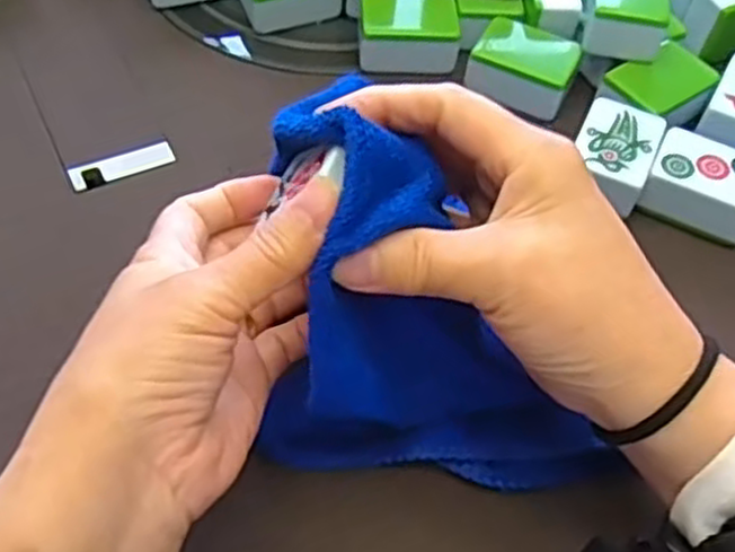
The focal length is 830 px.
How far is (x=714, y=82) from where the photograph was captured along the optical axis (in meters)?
0.44

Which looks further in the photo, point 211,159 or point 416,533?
point 211,159

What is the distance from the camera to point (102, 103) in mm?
435

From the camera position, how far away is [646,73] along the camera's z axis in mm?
440

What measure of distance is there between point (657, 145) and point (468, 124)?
0.17 metres

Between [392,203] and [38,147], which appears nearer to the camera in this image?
[392,203]

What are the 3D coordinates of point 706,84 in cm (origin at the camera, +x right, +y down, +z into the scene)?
(17.3, -9.7, 44.3)

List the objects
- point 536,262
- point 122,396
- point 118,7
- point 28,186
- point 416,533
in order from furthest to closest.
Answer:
point 118,7
point 28,186
point 416,533
point 536,262
point 122,396

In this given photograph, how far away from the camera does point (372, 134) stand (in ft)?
0.87

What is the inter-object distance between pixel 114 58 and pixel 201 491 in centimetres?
29.3

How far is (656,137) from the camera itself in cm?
41.4

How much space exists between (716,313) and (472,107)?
19.4cm

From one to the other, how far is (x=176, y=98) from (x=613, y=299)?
10.77 inches

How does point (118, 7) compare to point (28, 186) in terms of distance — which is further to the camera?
point (118, 7)

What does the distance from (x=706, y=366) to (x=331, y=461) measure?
14.0 cm

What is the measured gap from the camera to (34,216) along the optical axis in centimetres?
39.3

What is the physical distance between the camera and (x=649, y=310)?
25.3 cm

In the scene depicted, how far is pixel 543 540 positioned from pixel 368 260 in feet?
0.43

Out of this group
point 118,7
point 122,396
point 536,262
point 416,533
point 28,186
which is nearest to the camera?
point 122,396

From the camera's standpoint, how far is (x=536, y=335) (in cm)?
25.4

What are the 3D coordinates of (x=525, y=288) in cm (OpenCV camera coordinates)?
(4.7, 0.4, 25.2)

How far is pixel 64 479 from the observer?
215 millimetres

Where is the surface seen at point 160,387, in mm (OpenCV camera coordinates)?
(-58, 31, 227)
